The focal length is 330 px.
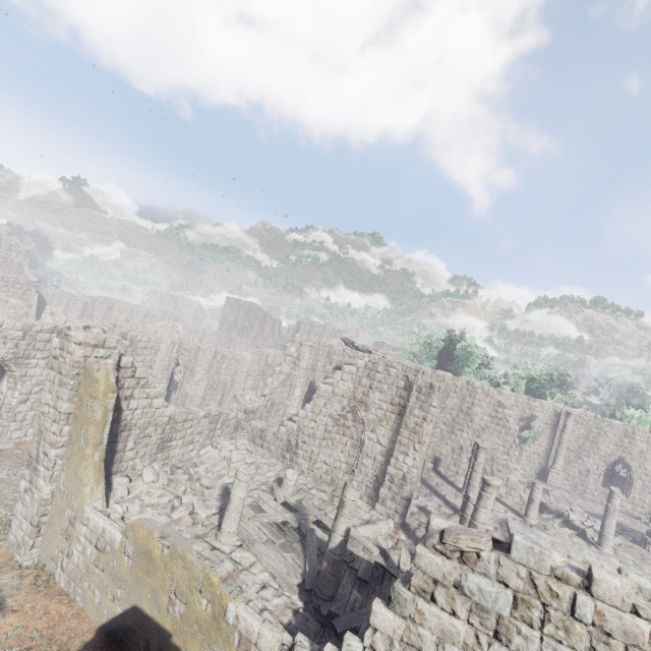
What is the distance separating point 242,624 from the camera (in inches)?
269

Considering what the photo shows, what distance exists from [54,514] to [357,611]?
31.3 ft

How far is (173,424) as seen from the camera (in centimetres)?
1443

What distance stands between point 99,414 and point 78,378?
52.7 inches

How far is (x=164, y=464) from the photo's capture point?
14.4m

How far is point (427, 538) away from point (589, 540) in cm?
1969

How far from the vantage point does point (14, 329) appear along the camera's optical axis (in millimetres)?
15992

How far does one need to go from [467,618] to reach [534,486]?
17.2m

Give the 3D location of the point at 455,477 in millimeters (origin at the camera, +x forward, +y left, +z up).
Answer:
(23125, -9214, -10804)

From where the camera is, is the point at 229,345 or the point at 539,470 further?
the point at 229,345

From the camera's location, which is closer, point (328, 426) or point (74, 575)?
point (74, 575)

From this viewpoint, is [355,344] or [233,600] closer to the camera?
[233,600]

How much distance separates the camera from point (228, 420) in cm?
1778

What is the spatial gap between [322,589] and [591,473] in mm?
29753

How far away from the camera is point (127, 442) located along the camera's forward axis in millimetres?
12523

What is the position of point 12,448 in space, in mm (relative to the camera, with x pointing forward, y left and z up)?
(16375, 15735, -6166)

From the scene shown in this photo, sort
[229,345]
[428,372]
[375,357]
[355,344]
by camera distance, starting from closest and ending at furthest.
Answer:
1. [428,372]
2. [375,357]
3. [355,344]
4. [229,345]

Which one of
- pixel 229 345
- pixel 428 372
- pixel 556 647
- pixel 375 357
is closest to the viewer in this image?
pixel 556 647

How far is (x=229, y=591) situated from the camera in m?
7.27

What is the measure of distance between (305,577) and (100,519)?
6145 millimetres

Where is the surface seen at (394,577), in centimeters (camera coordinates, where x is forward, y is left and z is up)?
(1067, -225, -825)

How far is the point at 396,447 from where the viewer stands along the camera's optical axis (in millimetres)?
15188

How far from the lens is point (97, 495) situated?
9984mm
